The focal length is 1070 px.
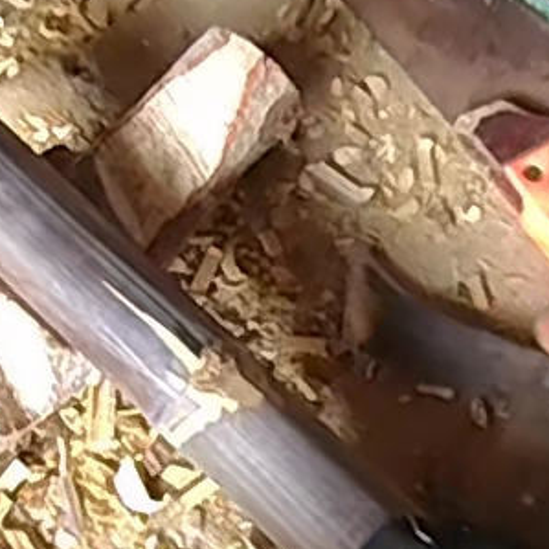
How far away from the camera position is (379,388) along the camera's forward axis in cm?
61.6

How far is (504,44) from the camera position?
68.2 cm

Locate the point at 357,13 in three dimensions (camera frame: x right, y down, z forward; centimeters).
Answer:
(5.2, -16.6, 68.5)

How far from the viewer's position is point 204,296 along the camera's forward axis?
0.621m

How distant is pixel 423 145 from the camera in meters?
0.665

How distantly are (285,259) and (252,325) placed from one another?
0.148 ft

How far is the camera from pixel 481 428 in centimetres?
61.1

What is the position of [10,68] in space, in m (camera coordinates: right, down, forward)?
(-0.166, -0.129, 0.660)

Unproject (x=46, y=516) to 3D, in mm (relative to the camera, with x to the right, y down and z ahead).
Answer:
(-123, 130, 574)

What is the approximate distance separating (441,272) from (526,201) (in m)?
0.063

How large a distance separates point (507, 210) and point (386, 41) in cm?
13.0

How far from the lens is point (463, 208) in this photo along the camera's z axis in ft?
2.156

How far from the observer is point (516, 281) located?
641mm

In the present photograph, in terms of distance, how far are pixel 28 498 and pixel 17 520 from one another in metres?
0.013

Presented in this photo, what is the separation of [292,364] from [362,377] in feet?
0.130

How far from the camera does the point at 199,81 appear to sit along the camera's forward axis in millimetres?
595

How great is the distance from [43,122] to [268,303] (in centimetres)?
17.7

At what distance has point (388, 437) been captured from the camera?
606 mm
